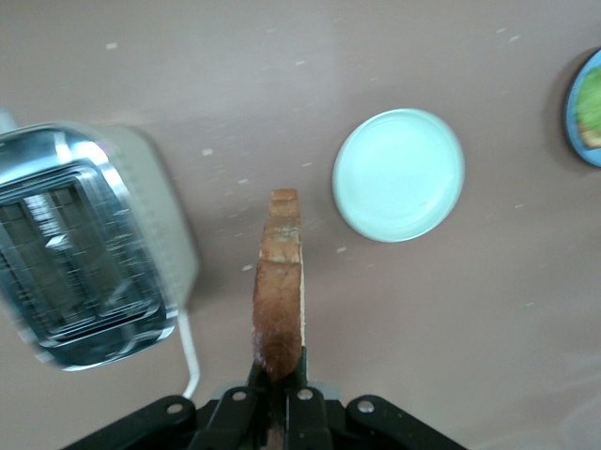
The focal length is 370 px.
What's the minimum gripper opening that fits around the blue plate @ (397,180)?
8.0 inches, roughly.
